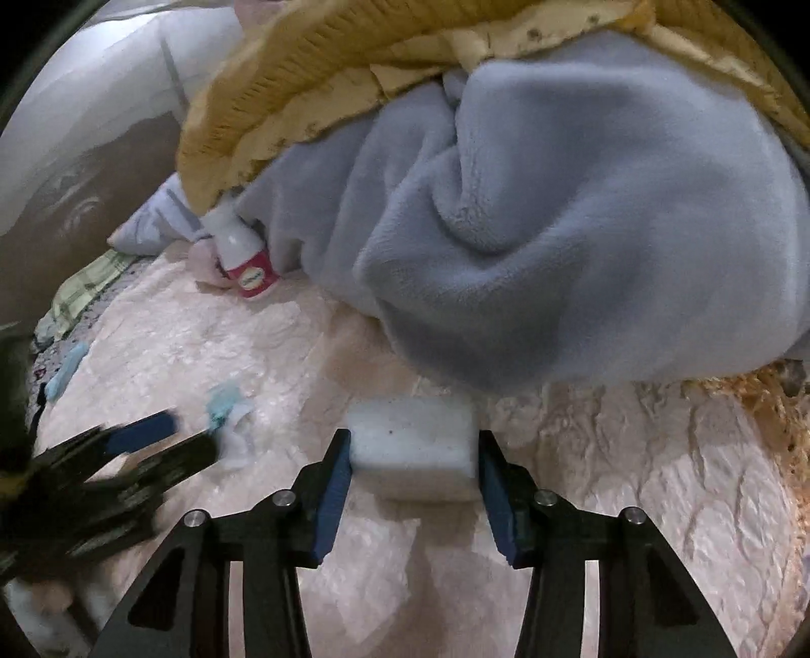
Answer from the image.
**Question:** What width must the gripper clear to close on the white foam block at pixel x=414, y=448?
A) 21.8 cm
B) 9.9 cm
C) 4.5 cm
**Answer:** C

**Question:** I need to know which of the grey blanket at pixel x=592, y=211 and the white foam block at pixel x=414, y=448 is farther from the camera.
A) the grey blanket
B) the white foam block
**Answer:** B

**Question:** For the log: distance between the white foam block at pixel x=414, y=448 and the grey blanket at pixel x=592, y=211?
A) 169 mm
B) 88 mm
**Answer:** B

